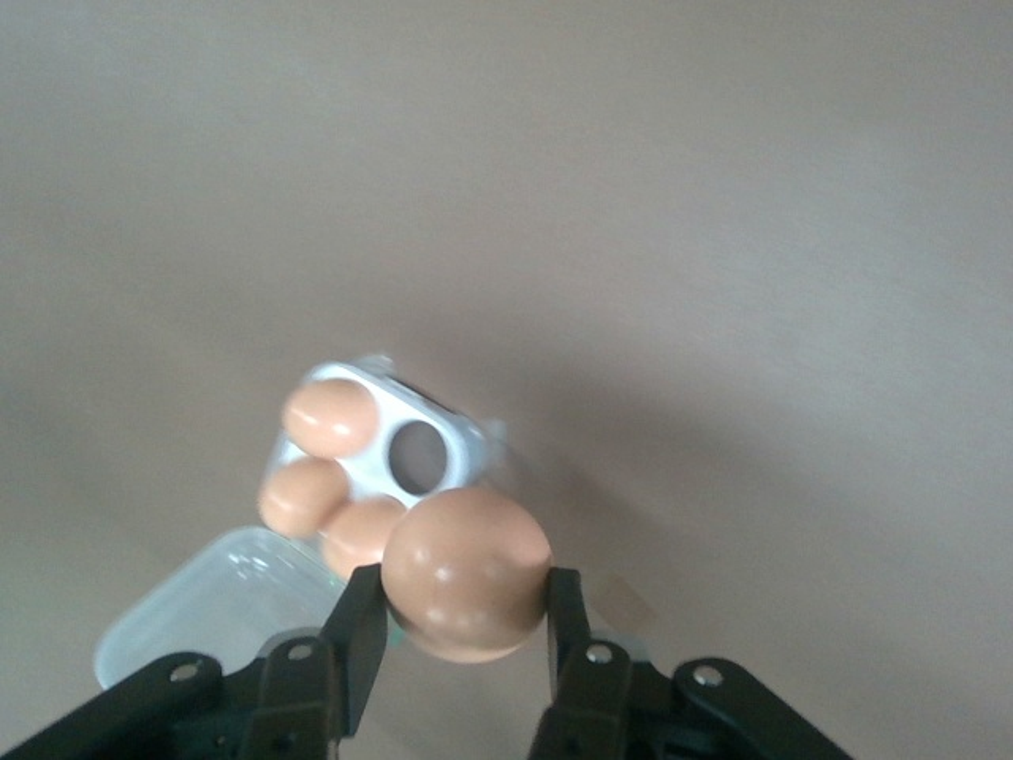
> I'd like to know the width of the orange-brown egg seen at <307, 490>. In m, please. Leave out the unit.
0.045
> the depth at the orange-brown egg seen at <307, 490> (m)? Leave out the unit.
0.304
